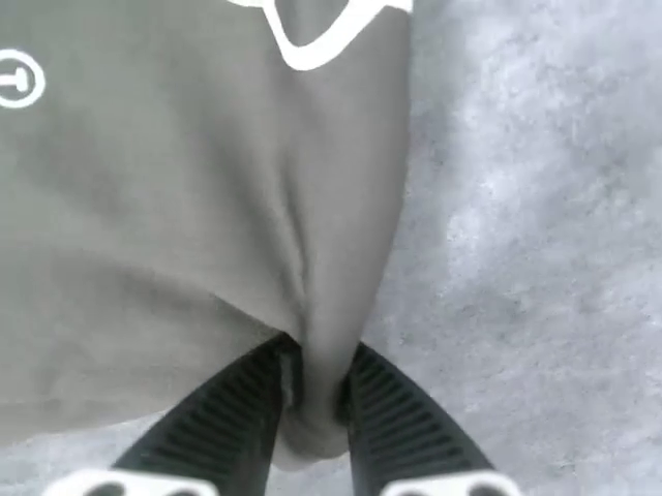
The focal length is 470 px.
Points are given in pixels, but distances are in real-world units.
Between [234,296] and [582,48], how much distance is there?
11.3cm

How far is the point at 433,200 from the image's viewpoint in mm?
134

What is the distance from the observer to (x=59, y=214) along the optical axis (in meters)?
0.120

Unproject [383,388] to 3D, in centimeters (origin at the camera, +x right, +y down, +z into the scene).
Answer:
(0.9, 3.0, 10.1)

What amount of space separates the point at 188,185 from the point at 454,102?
0.239 ft

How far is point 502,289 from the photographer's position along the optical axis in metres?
0.145

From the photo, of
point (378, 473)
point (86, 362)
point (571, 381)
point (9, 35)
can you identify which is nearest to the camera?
point (378, 473)

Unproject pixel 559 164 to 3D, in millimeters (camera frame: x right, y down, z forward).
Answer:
(62, -24, 133)

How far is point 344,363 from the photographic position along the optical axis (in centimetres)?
11.9

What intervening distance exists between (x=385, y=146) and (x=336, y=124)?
13 millimetres

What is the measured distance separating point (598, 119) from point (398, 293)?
0.074 meters

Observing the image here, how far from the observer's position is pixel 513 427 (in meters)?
0.164

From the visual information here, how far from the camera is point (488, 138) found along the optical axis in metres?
0.129

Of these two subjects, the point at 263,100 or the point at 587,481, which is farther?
the point at 587,481

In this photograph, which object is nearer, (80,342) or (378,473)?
(378,473)

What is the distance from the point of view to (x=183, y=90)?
0.113m

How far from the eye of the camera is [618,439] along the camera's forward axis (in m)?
0.170

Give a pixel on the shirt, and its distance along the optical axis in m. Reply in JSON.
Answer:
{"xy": [185, 185], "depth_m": 0.119}
